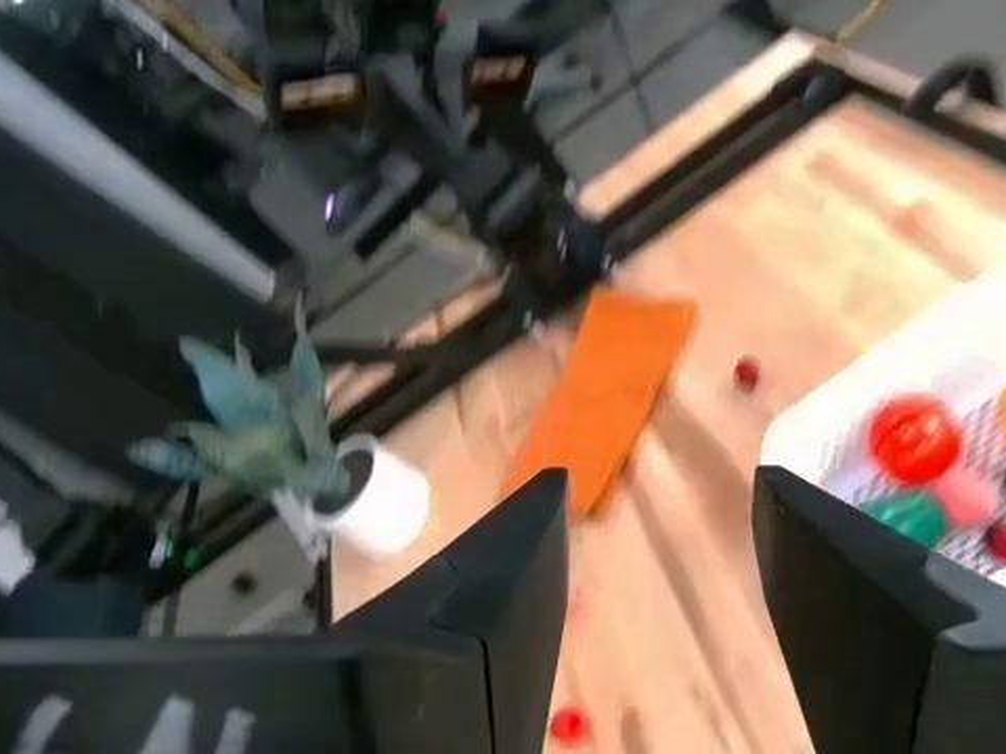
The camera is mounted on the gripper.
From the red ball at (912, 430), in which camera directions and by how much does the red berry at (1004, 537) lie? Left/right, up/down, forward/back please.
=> Right: 37 millimetres, down: 58 millimetres, back: 34 millimetres
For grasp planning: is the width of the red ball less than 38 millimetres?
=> No
